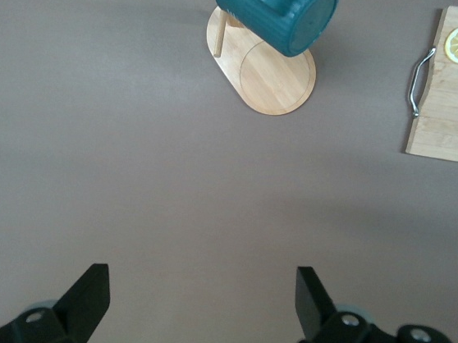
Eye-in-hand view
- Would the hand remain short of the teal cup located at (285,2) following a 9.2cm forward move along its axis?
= Yes
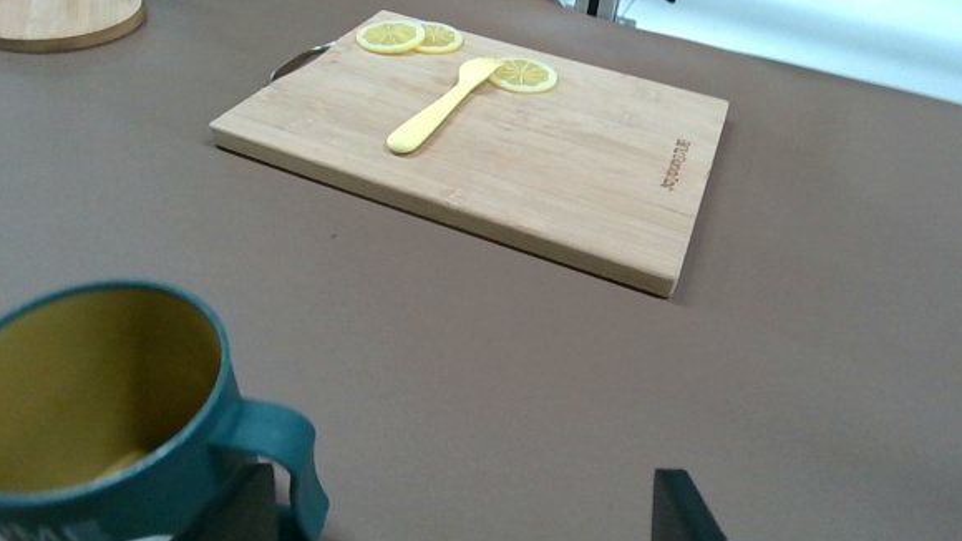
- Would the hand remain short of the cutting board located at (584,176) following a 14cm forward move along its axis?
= Yes
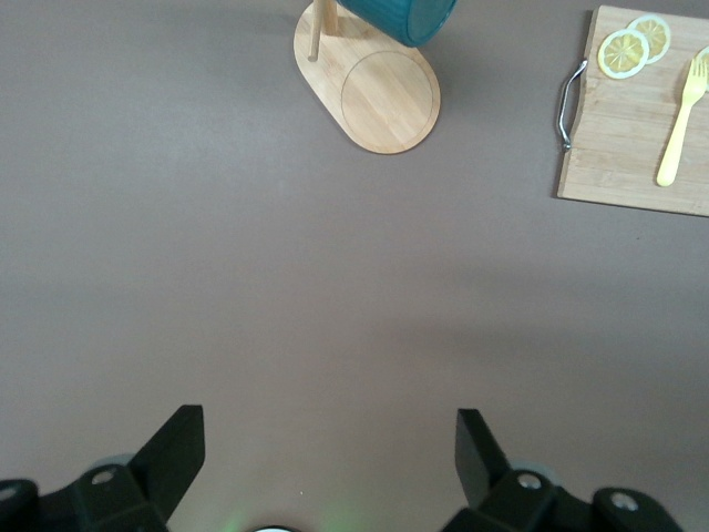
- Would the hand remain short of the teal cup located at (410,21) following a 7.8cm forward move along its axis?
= Yes
